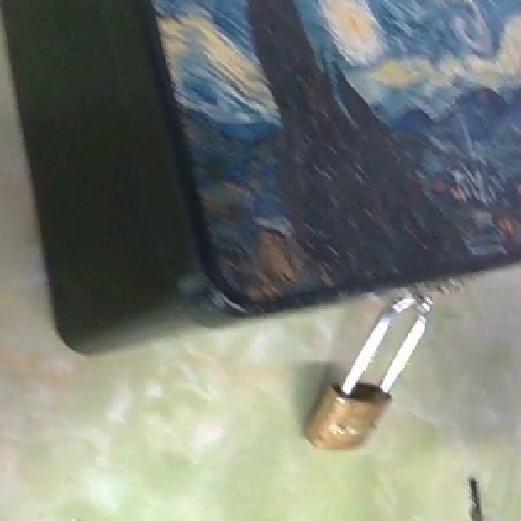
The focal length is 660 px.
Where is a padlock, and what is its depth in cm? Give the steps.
Location: (350, 410)
Edge pixels: (324, 448), (424, 297)
Apparent size = √((424 − 324)² + (448 − 297)²) = 181 px
True size ≈ 7.3 cm
Distance = focal length × true size / apparent size = 660 × 7.3 / 181 = 26.6 cm
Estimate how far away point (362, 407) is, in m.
0.260
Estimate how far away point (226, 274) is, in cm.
15.8
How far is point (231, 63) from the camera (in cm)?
18.2
